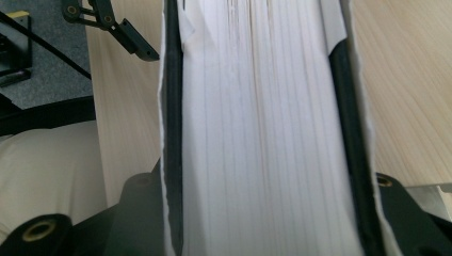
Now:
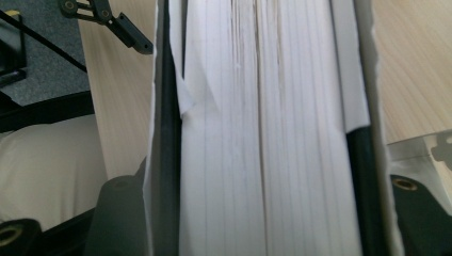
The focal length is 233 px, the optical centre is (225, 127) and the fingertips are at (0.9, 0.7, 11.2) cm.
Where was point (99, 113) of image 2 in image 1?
[100, 118]
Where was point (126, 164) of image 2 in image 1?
[124, 173]
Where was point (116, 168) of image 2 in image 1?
[114, 176]
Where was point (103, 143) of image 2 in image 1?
[103, 152]
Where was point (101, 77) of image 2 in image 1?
[104, 81]
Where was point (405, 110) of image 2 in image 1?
[413, 138]
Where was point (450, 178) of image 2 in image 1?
out of view
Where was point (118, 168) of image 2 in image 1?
[116, 176]
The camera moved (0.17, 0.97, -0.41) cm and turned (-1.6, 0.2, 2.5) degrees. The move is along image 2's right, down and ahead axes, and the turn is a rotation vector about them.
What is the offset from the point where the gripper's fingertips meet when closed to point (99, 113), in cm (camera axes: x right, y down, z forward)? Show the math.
In image 1: (100, 118)
Lens distortion: small
Without the rotation = (100, 118) rotated by (1.6, -0.2, -2.5) degrees = (98, 117)
Parallax in y = 117 - 113 = 4 px, too small to triangulate
Depth by eye ≈ 27.7 cm
Right of the camera = (x - centre x) × depth / focal length = (99 - 225) × 27.7 / 233 = -15.0 cm
Down from the camera = (y - centre y) × depth / focal length = (113 - 127) × 27.7 / 233 = -1.7 cm
From the fingertips = (right, down, depth) - fingertips = (-15.0, -1.7, 27.7) - (0.9, 0.7, 11.2) = (-15.9, -2.4, 16.5) cm
Would closing now pinch that exact spot? no
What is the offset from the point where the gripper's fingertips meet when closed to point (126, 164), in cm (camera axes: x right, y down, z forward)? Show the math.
In image 1: (124, 173)
Lens distortion: small
Without the rotation = (124, 173) rotated by (1.6, -0.2, -2.5) degrees = (126, 171)
Parallax in y = 171 - 164 = 7 px, too small to triangulate
Depth by eye ≈ 25.8 cm
Right of the camera ≈ -11.1 cm
Down from the camera ≈ 4.2 cm
From the fingertips = (right, down, depth) - fingertips = (-11.1, 4.2, 25.8) - (0.9, 0.7, 11.2) = (-12.0, 3.5, 14.6) cm
Would closing now pinch that exact spot? no
